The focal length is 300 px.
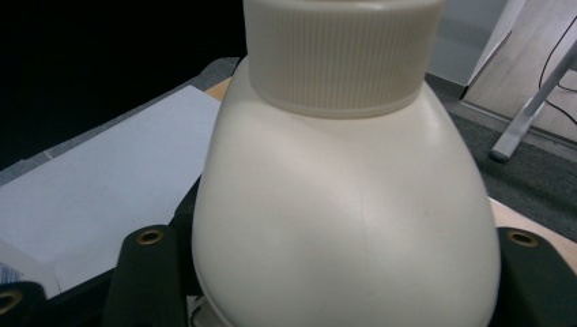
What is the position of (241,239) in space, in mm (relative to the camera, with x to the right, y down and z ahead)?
(-10, 16, 64)

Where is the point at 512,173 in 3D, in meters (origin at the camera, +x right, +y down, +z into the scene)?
(0.867, 0.041, 1.134)

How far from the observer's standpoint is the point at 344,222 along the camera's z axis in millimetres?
60

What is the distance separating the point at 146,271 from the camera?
0.067 metres

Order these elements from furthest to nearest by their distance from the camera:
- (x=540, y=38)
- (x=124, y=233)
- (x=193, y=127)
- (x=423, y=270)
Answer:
(x=540, y=38), (x=193, y=127), (x=124, y=233), (x=423, y=270)

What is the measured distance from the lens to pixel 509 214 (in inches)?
12.36

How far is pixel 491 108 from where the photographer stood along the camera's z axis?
1398 mm

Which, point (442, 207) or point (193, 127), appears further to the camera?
point (193, 127)

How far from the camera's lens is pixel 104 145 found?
1.178 feet

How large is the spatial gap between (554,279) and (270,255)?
0.206ft

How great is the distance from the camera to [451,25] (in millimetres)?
1290

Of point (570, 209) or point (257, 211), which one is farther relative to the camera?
point (570, 209)

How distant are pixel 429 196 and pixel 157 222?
274 millimetres

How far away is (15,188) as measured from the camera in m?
0.316

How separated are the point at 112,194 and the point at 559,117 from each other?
69.77 inches

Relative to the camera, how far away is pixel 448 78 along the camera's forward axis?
1.432 m

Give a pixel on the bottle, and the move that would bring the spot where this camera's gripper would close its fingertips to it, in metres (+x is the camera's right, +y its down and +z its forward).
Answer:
(347,225), offset (0.003, 0.006, -0.052)

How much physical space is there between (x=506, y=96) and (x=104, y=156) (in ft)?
5.722
